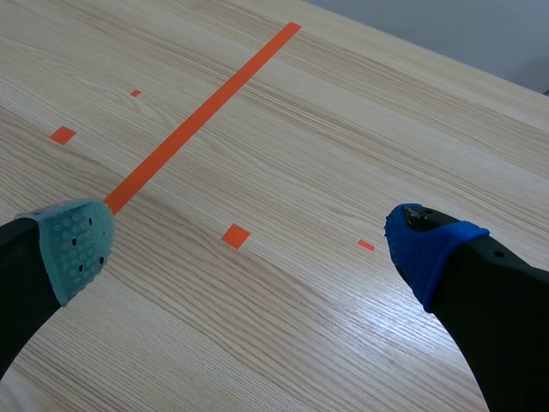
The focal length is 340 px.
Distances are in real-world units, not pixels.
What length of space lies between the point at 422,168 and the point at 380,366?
21.0 cm

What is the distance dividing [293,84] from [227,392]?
33.7 cm

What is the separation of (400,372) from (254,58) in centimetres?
38.5

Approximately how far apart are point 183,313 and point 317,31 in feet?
1.36

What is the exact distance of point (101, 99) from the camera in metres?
0.37

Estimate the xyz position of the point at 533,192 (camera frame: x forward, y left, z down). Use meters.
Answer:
(0.360, -0.276, -0.013)

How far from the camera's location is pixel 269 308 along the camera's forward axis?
10.82 inches

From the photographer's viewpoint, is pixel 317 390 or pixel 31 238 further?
pixel 317 390

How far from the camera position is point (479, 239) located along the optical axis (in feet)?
0.27

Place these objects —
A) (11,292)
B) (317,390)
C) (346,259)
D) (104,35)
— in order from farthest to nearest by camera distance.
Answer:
1. (104,35)
2. (346,259)
3. (317,390)
4. (11,292)

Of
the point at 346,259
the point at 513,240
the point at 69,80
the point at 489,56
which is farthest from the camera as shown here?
the point at 489,56

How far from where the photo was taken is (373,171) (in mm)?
356

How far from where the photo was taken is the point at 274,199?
0.33 meters

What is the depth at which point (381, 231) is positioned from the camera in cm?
32.0

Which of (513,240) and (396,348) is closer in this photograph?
(396,348)

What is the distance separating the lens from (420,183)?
1.160 ft

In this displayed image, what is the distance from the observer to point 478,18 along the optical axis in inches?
41.73

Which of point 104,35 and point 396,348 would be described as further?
point 104,35

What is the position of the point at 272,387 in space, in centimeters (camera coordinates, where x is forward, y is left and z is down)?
(24.6, 0.6, 13.5)

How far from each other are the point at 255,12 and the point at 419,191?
349 mm

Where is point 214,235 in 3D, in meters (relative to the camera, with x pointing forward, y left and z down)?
(0.303, 0.059, 0.028)

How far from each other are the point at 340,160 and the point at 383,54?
204mm

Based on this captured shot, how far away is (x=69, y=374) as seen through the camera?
0.24 m
